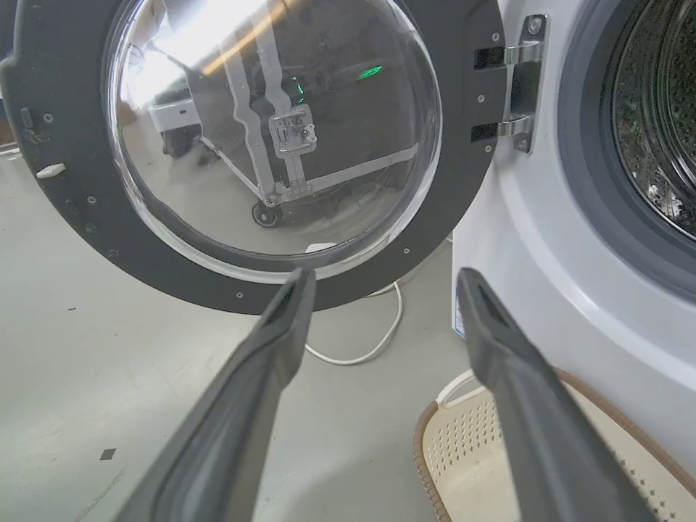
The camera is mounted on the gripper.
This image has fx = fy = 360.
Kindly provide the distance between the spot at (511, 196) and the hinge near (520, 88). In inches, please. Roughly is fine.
5 in or so.

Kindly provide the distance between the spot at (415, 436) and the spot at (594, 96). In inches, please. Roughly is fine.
It comes to 16 in.

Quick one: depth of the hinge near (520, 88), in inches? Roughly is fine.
Approximately 15 in.

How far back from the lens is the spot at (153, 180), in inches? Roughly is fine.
It's 13 in away.

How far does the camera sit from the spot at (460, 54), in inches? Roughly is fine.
I'd estimate 13 in.

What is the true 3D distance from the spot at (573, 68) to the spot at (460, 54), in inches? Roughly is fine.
~4 in

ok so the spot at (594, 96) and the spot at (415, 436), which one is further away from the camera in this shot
The spot at (415, 436) is farther.

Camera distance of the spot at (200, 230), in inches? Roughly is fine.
Around 14 in.

